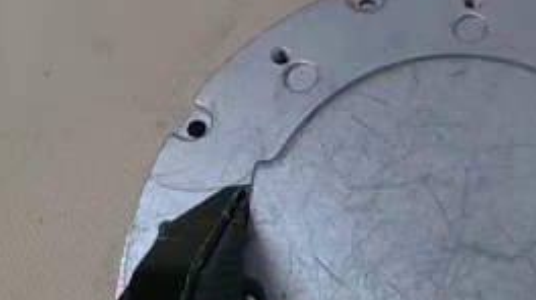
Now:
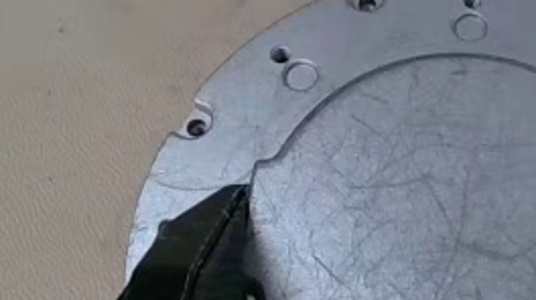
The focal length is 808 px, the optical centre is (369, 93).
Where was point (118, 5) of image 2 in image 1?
[103, 44]
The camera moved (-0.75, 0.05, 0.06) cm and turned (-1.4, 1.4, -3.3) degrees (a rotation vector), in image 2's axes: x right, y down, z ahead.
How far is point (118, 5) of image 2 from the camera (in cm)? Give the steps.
In image 1: (103, 44)
Lens distortion: small
With the camera's turn undone = (103, 44) rotated by (1.4, -1.4, 3.3) degrees = (84, 8)
Shift in x = 84 - 118 = -34 px
Pixels from centre = 84 - 369 = -285 px
Depth = (focal length · move right - pixels from centre · move ahead) / shift = (808 · (-0.75) - (-285) · 0.06) / (-34) = (-606 - (-17.1)) / (-34) = -588.9 / (-34) = 17.3 cm
